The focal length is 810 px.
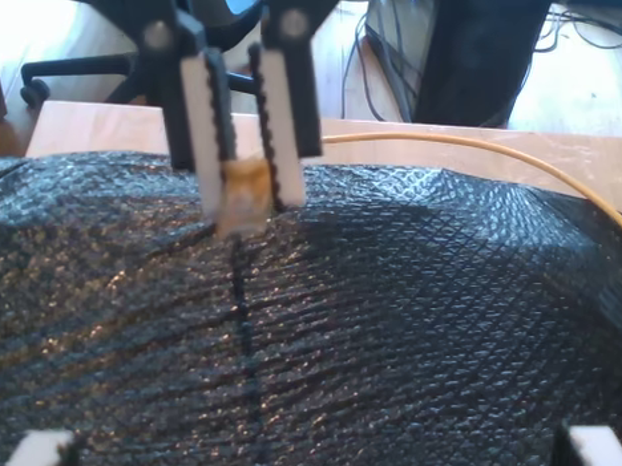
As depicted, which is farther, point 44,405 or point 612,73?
point 612,73

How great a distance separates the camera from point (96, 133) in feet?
2.120

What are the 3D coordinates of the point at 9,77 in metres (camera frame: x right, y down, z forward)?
(-0.663, -0.343, 1.825)

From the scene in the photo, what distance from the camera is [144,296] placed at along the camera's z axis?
43.8cm

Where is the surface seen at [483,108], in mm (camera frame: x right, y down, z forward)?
(373, -271, 1746)

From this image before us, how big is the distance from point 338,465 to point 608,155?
0.423 m

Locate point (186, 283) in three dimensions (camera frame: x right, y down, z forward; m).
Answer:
(-0.068, 0.028, 0.445)

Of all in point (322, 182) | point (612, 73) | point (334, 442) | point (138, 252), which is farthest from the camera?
point (612, 73)

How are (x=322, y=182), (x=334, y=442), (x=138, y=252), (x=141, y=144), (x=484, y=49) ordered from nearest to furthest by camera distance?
(x=334, y=442), (x=138, y=252), (x=322, y=182), (x=141, y=144), (x=484, y=49)

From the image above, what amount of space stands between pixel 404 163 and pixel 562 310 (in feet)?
0.736

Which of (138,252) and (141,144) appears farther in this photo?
(141,144)

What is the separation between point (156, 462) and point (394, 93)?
62.85 inches

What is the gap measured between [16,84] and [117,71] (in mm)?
320

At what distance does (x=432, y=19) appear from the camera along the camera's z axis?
157.2 cm

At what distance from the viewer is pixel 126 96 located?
157.6 centimetres

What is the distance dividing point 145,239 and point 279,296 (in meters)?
0.083

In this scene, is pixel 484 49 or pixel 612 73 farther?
pixel 612 73

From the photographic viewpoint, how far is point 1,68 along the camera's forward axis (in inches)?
72.25

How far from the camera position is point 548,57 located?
211.1cm

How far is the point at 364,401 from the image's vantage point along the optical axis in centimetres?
40.9

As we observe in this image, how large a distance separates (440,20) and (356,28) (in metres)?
0.562

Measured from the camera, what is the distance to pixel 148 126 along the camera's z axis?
659 millimetres

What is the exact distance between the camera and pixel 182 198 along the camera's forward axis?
1.591 ft
